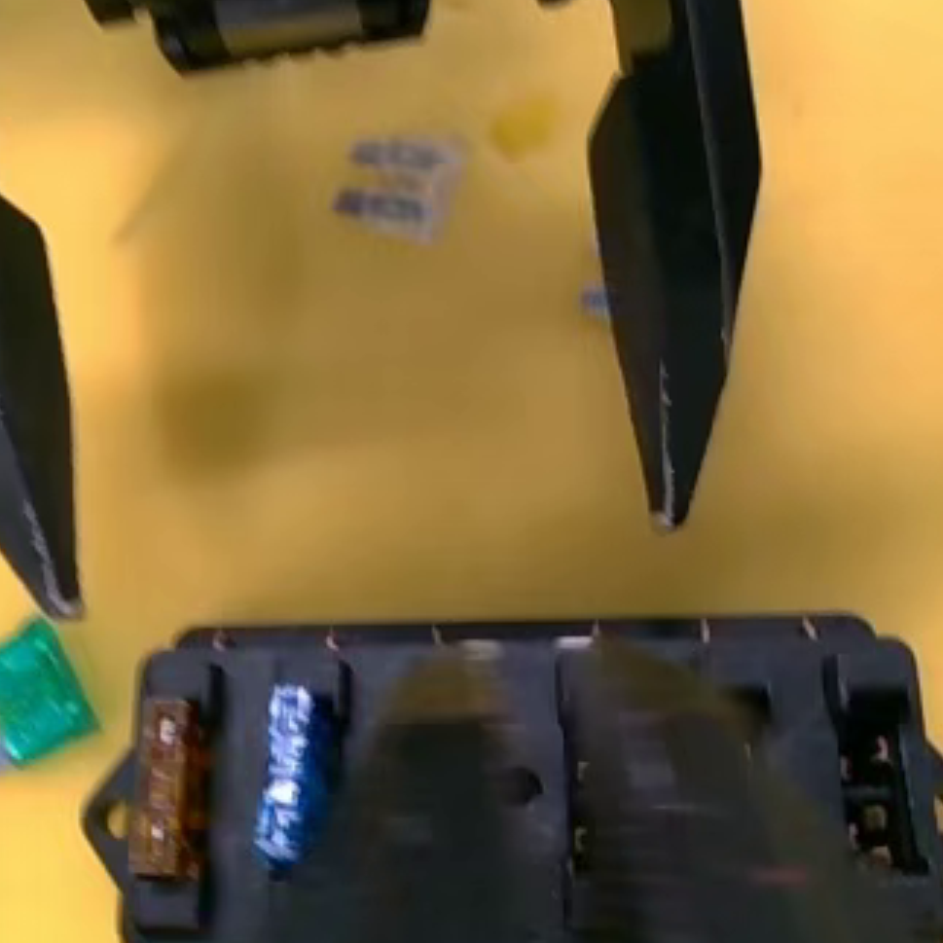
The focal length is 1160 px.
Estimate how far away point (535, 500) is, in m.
0.167
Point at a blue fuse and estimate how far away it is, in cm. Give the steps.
Location: (299, 772)
Opposite edges: (285, 869), (306, 689)
Apparent size = sqrt((306 - 285)^2 + (869 - 689)^2) = 181 px
Physical size: about 2.0 cm
Depth = focal length * physical size / apparent size = 1160 * 2.0 / 181 = 12.8 cm
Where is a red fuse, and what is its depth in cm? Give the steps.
Location: (170, 804)
Opposite edges: (159, 880), (184, 701)
Apparent size = sqrt((184 - 159)^2 + (880 - 701)^2) = 181 px
Physical size: about 2.0 cm
Depth = focal length * physical size / apparent size = 1160 * 2.0 / 181 = 12.8 cm
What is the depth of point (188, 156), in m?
0.191
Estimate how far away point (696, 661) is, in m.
0.129
